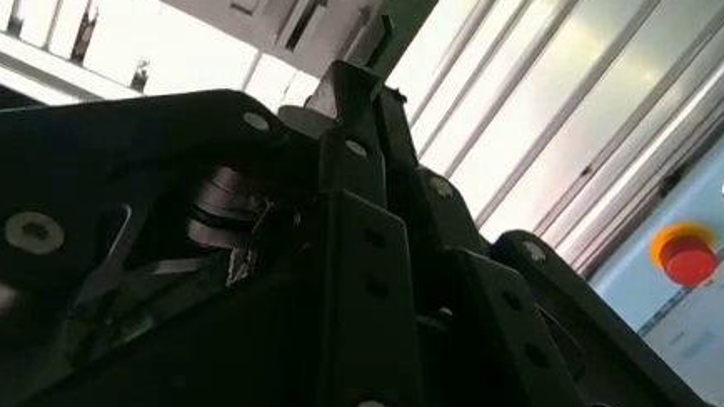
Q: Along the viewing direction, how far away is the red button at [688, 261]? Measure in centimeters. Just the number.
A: 38.4
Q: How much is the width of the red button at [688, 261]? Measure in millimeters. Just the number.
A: 27
